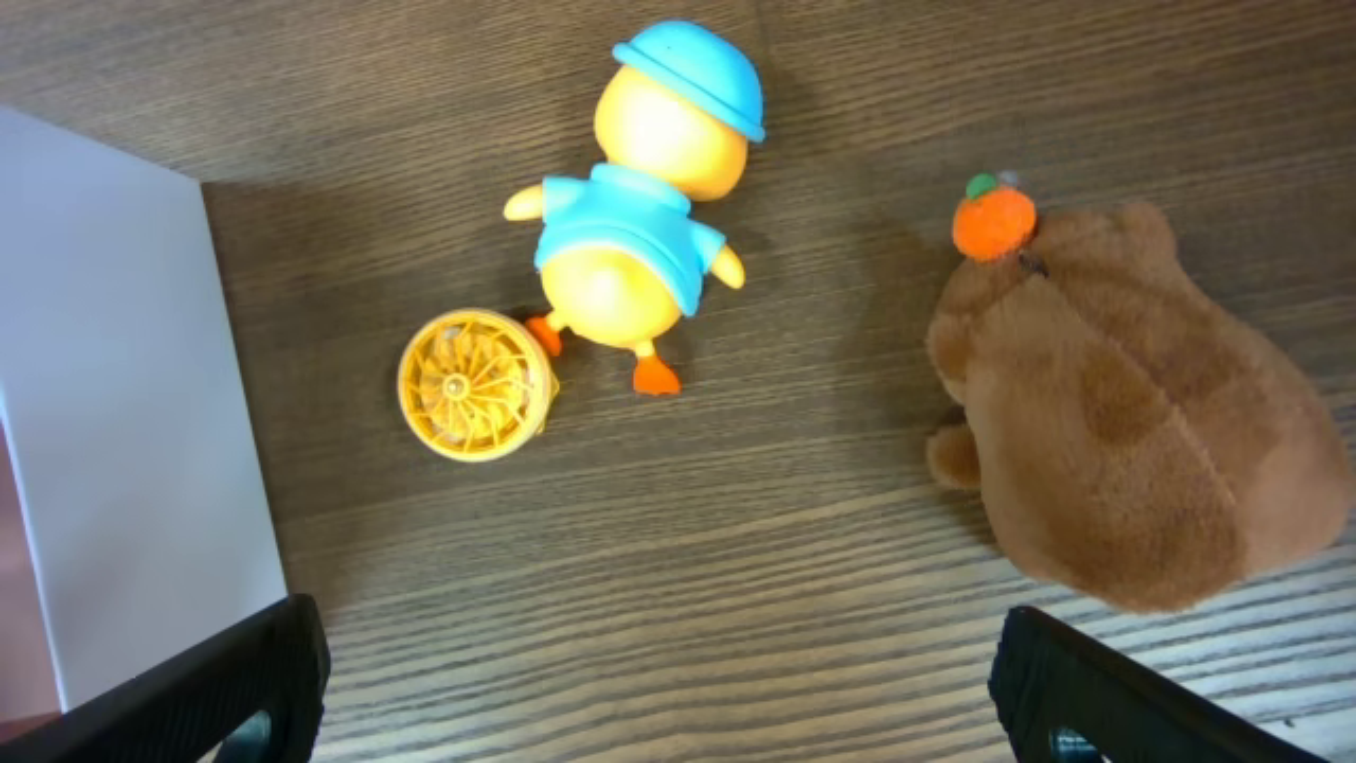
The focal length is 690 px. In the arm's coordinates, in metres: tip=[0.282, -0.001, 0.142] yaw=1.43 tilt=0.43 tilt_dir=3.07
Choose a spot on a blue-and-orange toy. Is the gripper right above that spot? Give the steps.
Blue-and-orange toy: at (628, 255)
Going straight down, the gripper lands at: (687, 477)
Error right in the image ≈ -0.016 m
Error up in the image ≈ 0.071 m
Image right, in the arm's axes = (cos(yaw), sin(yaw)) = (cos(1.43), sin(1.43)) = (0.140, 0.990)
Image up, in the arm's axes = (-sin(yaw), cos(yaw)) = (-0.990, 0.140)
Move = error right × image right + error up × image up = -0.016 × (0.140, 0.990) + 0.071 × (-0.990, 0.140) = (-0.073, -0.006) m
Target = tip + move = (0.282, -0.001) + (-0.073, -0.006) = (0.209, -0.007) m
Length of the move = √((-0.073)² + (-0.006)²) = 0.073 m
Lined up (within 0.02 m)? 0.073 ≥ 0.02, so no
